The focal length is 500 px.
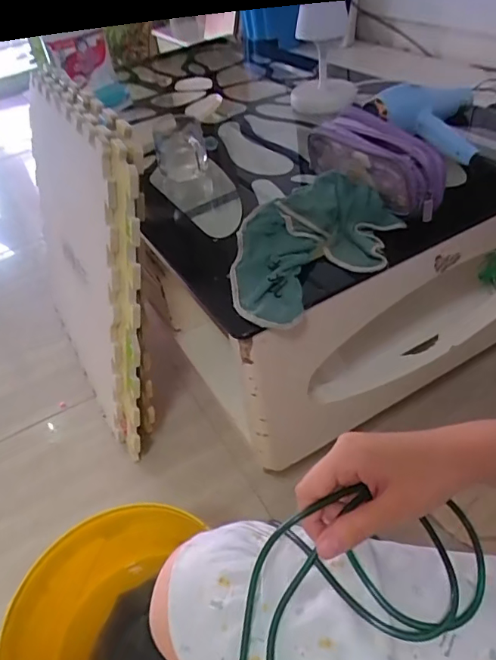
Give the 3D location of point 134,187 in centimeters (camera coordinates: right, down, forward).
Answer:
(-14.6, -18.3, 64.3)

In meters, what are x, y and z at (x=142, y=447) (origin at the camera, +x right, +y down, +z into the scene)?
(-0.204, 0.227, 0.964)

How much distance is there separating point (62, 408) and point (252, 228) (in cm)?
63.9

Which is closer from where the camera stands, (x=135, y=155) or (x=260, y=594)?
(x=260, y=594)

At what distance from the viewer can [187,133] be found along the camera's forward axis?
83.5 cm

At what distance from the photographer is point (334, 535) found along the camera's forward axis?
1.067 feet

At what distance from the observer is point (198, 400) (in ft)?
3.39

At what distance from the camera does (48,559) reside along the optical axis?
583mm

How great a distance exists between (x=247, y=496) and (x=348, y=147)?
23.14 inches

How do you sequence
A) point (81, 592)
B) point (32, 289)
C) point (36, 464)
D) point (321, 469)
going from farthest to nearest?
point (32, 289)
point (36, 464)
point (81, 592)
point (321, 469)

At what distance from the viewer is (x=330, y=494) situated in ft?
1.09

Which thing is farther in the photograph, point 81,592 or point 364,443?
point 81,592

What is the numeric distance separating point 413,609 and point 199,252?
1.612 feet

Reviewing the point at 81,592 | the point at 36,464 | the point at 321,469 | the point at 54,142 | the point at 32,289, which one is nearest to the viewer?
the point at 321,469

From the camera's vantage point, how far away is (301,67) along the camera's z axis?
50.53 inches

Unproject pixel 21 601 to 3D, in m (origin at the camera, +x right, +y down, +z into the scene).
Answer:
(-0.255, 0.306, 0.563)

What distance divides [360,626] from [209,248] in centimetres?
50.0

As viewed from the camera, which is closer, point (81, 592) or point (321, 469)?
point (321, 469)

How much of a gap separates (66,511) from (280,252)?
23.77 inches

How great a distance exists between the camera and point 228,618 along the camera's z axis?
0.34m

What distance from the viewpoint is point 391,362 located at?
0.81 metres

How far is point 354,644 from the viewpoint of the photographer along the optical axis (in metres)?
0.32

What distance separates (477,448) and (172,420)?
0.74 m
